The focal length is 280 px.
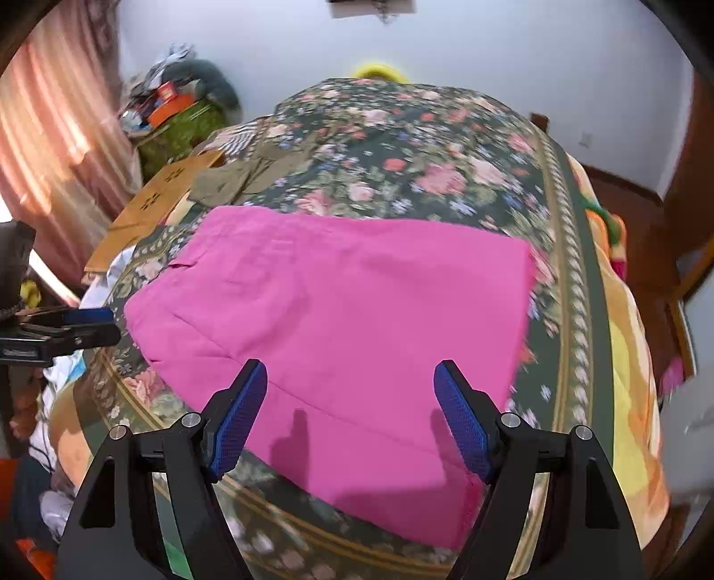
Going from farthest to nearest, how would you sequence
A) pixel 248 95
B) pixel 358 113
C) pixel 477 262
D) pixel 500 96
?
pixel 248 95, pixel 500 96, pixel 358 113, pixel 477 262

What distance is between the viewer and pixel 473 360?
174 millimetres

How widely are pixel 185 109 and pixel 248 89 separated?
0.406 meters

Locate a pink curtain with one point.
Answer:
[54,147]

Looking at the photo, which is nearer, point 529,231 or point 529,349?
point 529,349

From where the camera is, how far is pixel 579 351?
175 mm

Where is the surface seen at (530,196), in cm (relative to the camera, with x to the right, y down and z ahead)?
(23.6, -12.9, 28.7)

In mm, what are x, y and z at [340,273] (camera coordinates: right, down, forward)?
(-8, -19, 235)

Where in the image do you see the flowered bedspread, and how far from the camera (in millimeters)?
(402, 147), 364 millimeters

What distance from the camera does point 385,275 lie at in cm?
22.8

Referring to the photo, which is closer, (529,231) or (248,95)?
(529,231)

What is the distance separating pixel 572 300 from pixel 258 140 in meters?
0.729

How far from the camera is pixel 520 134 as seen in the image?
36.5 centimetres

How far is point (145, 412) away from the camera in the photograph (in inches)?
5.50

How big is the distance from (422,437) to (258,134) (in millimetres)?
768

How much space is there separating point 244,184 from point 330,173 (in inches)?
10.52

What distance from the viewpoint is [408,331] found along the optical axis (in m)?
0.195

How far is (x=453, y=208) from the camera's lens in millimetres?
288

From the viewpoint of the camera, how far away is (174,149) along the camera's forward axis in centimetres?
118.5
